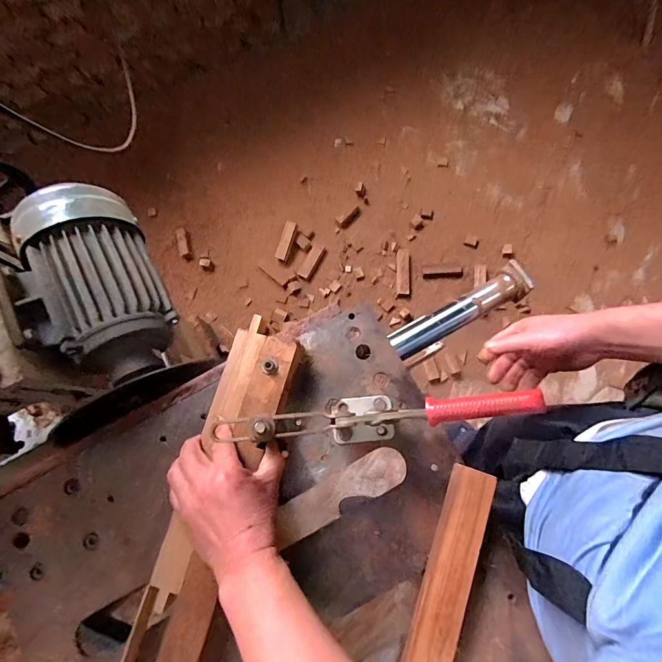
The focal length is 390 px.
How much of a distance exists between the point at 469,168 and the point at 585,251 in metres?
0.515

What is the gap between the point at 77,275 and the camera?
0.520 meters

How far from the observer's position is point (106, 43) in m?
1.417

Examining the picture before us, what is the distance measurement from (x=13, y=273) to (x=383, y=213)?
1.170m

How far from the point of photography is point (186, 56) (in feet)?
5.368

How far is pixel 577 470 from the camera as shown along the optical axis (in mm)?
352

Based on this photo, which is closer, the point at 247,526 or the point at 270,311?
the point at 247,526

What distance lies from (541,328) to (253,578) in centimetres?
41.3

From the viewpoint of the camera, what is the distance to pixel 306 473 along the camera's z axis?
0.446 metres

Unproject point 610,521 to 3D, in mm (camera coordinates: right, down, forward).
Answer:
(209, 143, 292)

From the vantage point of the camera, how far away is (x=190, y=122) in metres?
1.884

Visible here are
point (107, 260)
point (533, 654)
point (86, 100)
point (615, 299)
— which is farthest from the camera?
point (86, 100)

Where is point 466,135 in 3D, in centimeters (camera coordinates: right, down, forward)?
(54.2, -78.5, 156.5)

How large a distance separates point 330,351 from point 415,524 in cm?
21.3

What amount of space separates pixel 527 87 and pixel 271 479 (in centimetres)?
197.8

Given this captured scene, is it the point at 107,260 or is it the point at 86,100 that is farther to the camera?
the point at 86,100

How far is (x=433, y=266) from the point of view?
1.379m

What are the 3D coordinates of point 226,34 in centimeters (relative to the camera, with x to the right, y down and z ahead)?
(-43.2, -122.0, 160.6)

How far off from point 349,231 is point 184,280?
610 mm

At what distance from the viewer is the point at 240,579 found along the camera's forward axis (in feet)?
1.081

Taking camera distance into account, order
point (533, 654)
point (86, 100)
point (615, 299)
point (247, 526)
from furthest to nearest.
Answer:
1. point (86, 100)
2. point (615, 299)
3. point (533, 654)
4. point (247, 526)

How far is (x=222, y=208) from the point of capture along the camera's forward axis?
1.567 m
